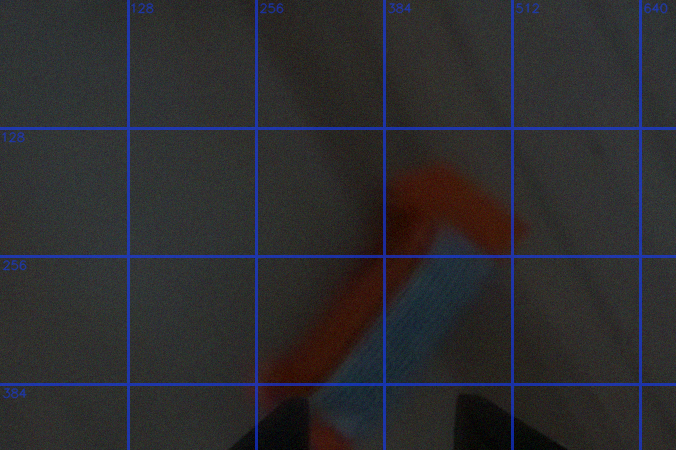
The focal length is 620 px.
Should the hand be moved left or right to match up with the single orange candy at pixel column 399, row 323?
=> right
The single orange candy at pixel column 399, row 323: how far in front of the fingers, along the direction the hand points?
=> 5.8 cm
